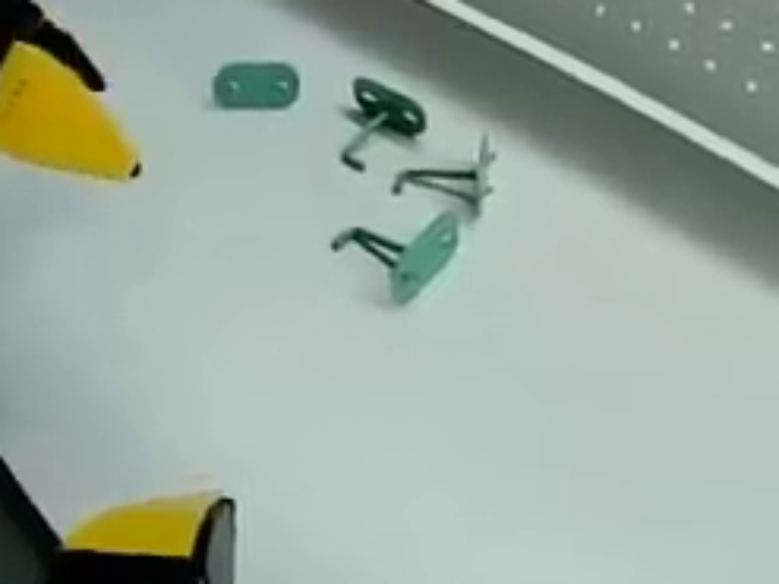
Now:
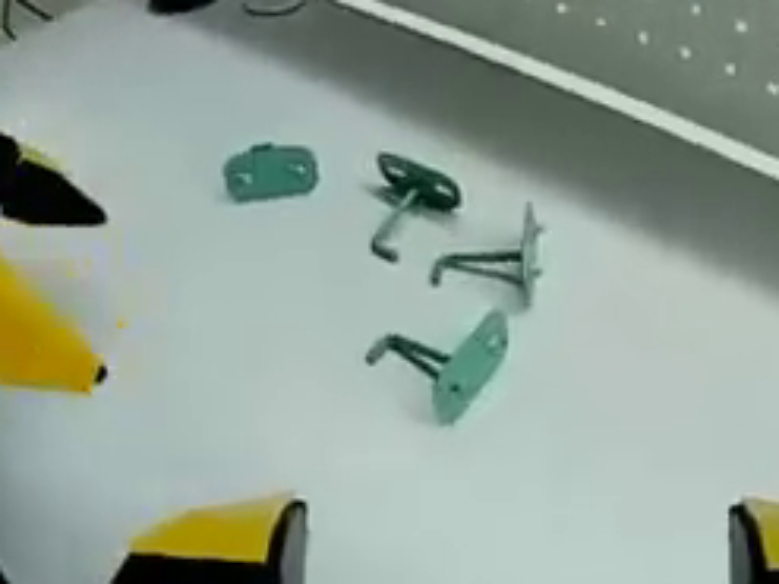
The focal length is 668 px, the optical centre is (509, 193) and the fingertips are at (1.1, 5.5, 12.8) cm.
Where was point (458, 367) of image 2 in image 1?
[412, 258]
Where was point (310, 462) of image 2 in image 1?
[270, 339]
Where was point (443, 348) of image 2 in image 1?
[399, 240]
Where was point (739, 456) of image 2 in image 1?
[672, 390]
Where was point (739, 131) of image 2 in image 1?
[677, 100]
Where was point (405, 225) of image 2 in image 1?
[373, 143]
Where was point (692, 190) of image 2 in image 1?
[633, 148]
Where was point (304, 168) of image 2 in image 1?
[286, 84]
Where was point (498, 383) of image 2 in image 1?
[448, 275]
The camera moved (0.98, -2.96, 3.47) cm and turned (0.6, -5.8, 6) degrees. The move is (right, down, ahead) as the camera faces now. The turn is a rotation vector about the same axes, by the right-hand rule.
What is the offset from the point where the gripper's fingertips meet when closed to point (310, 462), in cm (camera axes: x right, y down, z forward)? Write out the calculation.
In image 1: (270, 339)
Lens distortion: too large to triangulate
Estimated depth: about 20.4 cm
Right of the camera: about -6.7 cm
Down from the camera: about 9.0 cm
From the fingertips = (right, down, depth) - fingertips = (-6.7, 9.0, 20.4) - (1.1, 5.5, 12.8) = (-7.8, 3.5, 7.6) cm
Would closing now pinch that exact spot? no
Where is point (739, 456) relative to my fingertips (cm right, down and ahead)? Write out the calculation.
In image 1: (672, 390)
Lens distortion: too large to triangulate
Estimated depth: about 21.3 cm
Right of the camera: about 8.1 cm
Down from the camera: about 9.3 cm
From the fingertips = (right, down, depth) - fingertips = (8.1, 9.3, 21.3) - (1.1, 5.5, 12.8) = (7.0, 3.8, 8.5) cm
Would closing now pinch that exact spot? no
